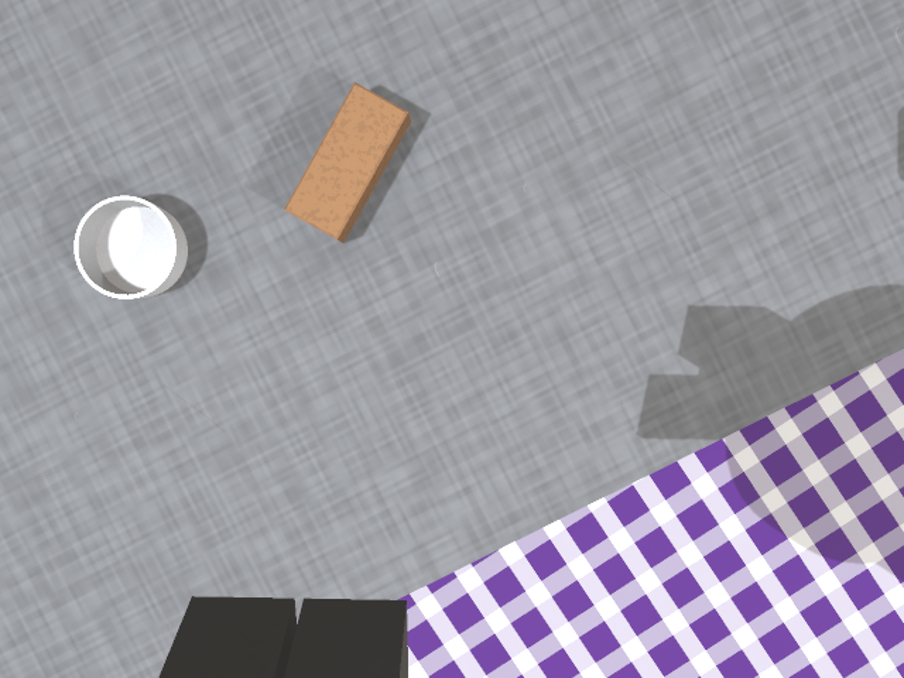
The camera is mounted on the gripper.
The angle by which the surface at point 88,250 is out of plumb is 3°.
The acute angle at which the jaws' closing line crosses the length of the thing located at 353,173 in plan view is 61°.
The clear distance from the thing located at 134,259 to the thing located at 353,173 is 4.0cm.
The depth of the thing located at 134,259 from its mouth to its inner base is 1.4cm.
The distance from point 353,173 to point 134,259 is 9.0cm.
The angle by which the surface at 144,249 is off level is 0°.
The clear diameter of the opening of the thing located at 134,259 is 3.4cm.
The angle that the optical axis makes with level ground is 88°.
